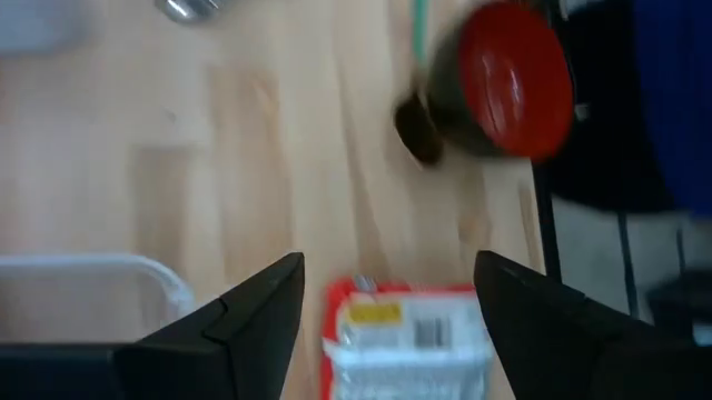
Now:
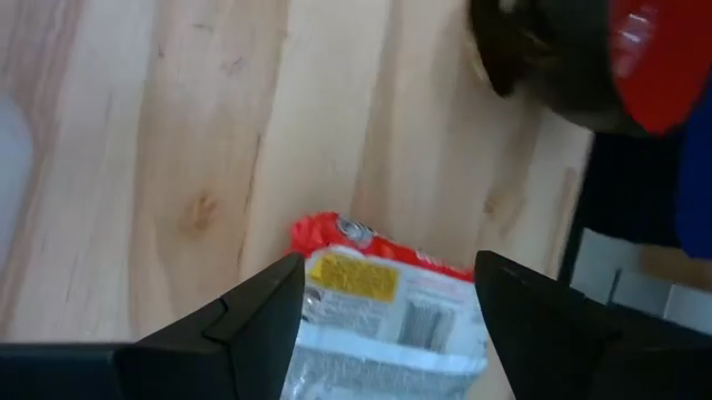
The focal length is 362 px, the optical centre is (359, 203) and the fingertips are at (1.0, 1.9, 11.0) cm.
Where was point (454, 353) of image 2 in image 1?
[461, 348]
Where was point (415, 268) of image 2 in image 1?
[411, 295]
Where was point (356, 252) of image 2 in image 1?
[368, 295]
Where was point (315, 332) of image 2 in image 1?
[357, 355]
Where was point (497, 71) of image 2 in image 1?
[425, 149]
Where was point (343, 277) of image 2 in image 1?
[363, 314]
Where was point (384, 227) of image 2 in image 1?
[384, 272]
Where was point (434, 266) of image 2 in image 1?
[425, 290]
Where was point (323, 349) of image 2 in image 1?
[365, 365]
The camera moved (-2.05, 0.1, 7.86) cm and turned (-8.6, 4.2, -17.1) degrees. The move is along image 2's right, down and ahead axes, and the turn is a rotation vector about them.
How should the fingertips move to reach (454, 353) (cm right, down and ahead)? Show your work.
Match in image 1: (461, 348)
Lens distortion: small
Corrected for the turn = (461, 348) rotated by (8.6, -4.2, 17.1) degrees = (393, 305)
Parallax in x = 393 - 454 = -61 px
Pixels from centre = 393 - 359 = 34 px
Depth = (focal length * move right - pixels from centre * move ahead) / parallax = (362 * (-2.05) - 34 * 7.86) / (-61) = (-742.1 - 267.24) / (-61) = -1009.34 / (-61) = 16.5 cm
Right of the camera = (x - centre x) * depth / focal length = (454 - 359) * 16.5 / 362 = 4.3 cm
Down from the camera = (y - centre y) * depth / focal length = (353 - 203) * 16.5 / 362 = 6.8 cm
From the fingertips = (right, down, depth) - fingertips = (4.3, 6.8, 16.5) - (1.0, 1.9, 11.0) = (3.3, 4.9, 5.5) cm
Between the fingers? no
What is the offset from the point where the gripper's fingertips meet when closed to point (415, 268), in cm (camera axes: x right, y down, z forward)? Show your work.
Match in image 1: (411, 295)
Lens distortion: small
Corrected for the turn = (411, 295) rotated by (8.6, -4.2, 17.1) degrees = (363, 246)
Parallax in x = 363 - 415 = -52 px
Pixels from centre = 363 - 359 = 4 px
Depth = (focal length * move right - pixels from centre * move ahead) / parallax = (362 * (-2.05) - 4 * 7.86) / (-52) = (-742.1 - 31.44) / (-52) = -773.54 / (-52) = 14.9 cm
Right of the camera = (x - centre x) * depth / focal length = (415 - 359) * 14.9 / 362 = 2.3 cm
Down from the camera = (y - centre y) * depth / focal length = (268 - 203) * 14.9 / 362 = 2.7 cm
From the fingertips = (right, down, depth) - fingertips = (2.3, 2.7, 14.9) - (1.0, 1.9, 11.0) = (1.3, 0.8, 3.9) cm
Between the fingers? no
